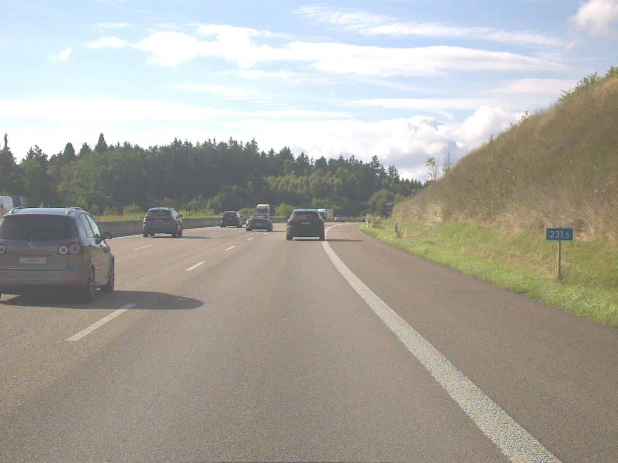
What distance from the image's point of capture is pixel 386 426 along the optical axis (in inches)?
370

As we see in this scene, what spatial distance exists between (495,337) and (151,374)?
206 inches

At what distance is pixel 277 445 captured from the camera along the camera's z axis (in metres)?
8.60

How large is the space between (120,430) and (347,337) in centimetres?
687

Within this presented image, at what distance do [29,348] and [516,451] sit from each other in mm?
7376

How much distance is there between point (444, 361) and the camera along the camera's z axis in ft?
43.8

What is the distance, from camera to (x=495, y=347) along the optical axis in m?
14.7

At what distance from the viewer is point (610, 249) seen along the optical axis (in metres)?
33.9

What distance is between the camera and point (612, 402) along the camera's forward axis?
10663 millimetres

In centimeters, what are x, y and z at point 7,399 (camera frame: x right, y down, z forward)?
(-241, 134, 1054)

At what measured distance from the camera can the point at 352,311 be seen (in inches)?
776

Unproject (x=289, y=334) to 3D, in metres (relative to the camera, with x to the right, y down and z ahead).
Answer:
(-0.24, 1.25, 16.11)

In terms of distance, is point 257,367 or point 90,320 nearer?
point 257,367

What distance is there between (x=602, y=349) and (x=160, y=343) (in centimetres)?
492

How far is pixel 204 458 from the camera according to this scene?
320 inches

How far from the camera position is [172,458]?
26.9ft

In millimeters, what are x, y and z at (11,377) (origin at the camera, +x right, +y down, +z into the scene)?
(-2693, 1316, 11914)

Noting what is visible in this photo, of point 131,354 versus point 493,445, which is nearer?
point 493,445

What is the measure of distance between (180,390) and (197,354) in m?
2.77

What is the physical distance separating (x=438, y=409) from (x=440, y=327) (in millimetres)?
6857

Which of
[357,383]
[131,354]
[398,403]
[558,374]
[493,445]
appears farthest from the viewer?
[131,354]

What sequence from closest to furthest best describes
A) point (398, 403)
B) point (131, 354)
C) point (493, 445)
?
point (493, 445), point (398, 403), point (131, 354)
